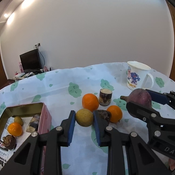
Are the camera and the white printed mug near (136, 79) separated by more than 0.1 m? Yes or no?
yes

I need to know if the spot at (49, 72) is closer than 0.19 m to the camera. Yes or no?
no

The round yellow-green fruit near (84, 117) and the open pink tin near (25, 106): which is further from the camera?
the open pink tin

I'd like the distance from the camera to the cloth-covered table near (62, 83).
0.289 m

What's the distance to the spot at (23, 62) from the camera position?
1.509 m

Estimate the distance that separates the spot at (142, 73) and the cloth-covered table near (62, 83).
0.282 m

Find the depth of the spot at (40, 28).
1.127 m

